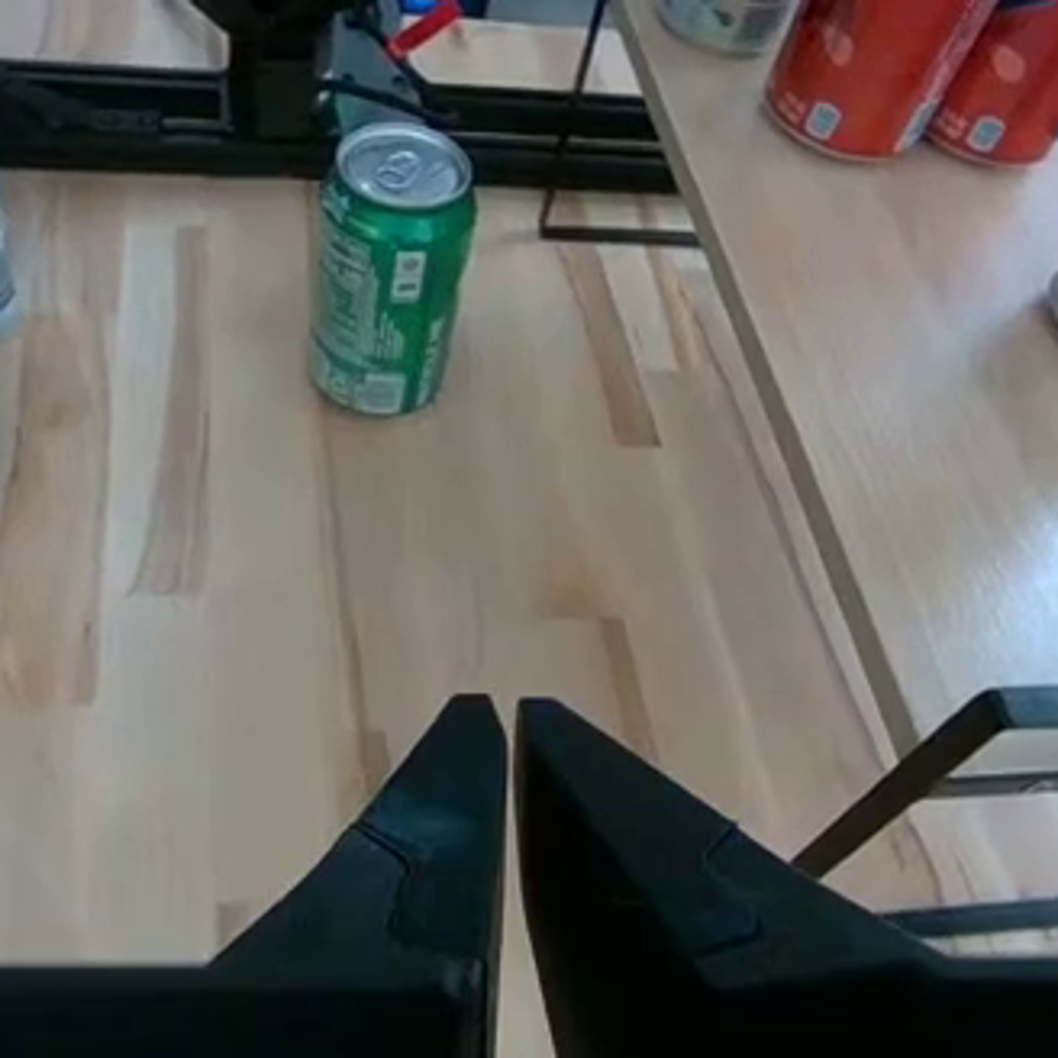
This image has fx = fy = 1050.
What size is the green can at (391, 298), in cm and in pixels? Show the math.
True size ≈ 12.6 cm
Edge pixels: (384, 415), (404, 122)
Size in the image = √((404 − 384)² + (415 − 122)²) = 294 px
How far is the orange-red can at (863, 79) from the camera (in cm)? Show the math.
True size ≈ 6.5 cm
Edge pixels: (772, 79), (949, 79)
Size in the image = 949 − 772 = 177 px
Distance from the camera = focal length × true size / size in the image = 1050 × 6.5 / 177 = 38.6 cm
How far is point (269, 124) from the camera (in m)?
0.577
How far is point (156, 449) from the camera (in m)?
0.475
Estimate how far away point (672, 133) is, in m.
0.420
